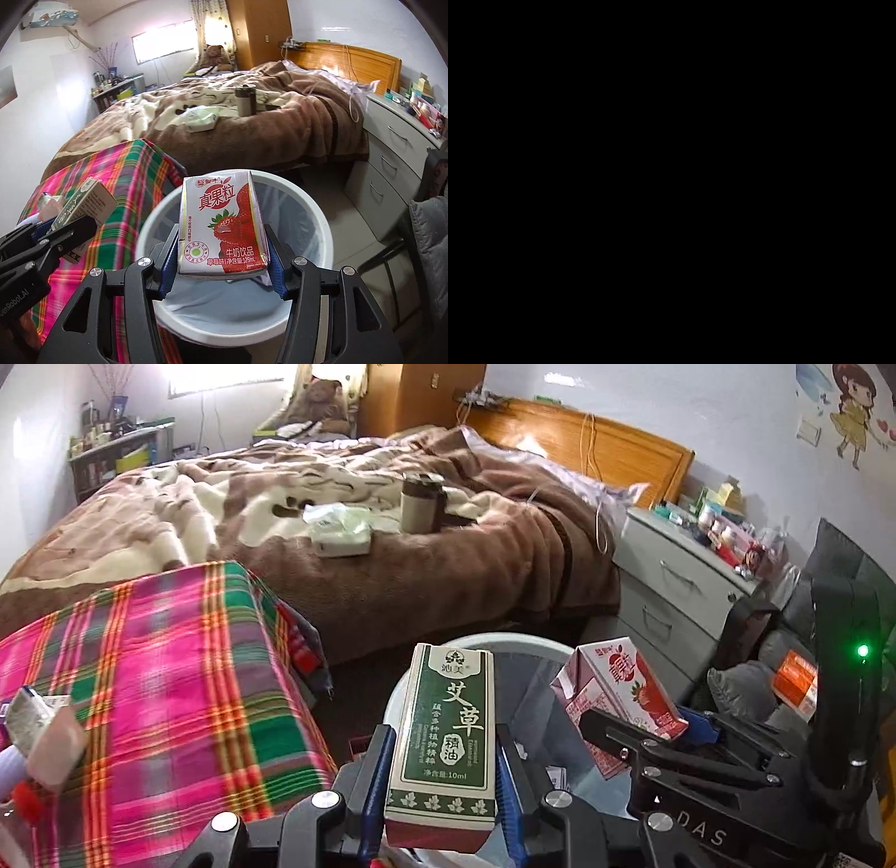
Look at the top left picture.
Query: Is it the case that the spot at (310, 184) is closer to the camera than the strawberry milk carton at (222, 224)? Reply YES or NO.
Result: NO.
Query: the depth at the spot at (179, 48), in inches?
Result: 73.8 inches.
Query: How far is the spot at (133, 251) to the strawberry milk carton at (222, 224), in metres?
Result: 0.190 metres.
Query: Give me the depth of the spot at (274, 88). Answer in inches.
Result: 36.0 inches.
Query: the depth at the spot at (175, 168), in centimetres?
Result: 52.9 centimetres.
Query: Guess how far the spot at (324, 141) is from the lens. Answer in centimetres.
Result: 56.9 centimetres.
